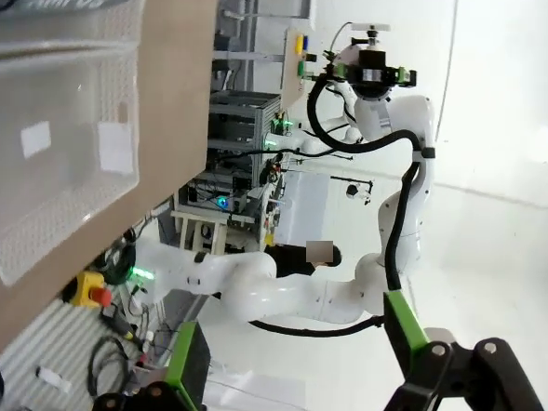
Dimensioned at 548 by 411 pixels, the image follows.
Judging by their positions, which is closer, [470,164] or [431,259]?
[470,164]

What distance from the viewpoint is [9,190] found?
1.038ft

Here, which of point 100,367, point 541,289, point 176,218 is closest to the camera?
point 100,367

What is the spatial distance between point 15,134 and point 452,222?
4445 mm

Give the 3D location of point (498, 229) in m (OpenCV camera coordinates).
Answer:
(2.944, 0.294, 3.763)

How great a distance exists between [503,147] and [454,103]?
2.735 ft

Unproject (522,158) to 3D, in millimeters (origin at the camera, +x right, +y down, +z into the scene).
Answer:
(3041, -604, 3339)

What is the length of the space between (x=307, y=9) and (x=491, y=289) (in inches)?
155.53

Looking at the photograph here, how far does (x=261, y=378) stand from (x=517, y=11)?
442.0cm

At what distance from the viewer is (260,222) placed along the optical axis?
2504 millimetres

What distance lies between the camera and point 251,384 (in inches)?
46.40

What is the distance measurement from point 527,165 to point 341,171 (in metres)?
2.405

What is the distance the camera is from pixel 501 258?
3.884 m

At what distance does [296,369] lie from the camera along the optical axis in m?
2.696

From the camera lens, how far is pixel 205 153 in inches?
38.26

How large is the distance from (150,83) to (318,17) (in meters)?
3.472

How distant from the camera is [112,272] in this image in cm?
75.7

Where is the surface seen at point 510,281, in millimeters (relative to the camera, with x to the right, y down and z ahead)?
(3272, 1032, 3801)

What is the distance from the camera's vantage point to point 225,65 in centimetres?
228.9

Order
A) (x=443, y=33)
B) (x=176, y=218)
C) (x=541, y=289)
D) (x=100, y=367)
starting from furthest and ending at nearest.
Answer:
(x=541, y=289)
(x=443, y=33)
(x=176, y=218)
(x=100, y=367)

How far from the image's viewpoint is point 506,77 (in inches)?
121.24

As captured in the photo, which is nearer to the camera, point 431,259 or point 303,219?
point 303,219

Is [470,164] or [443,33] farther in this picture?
[470,164]
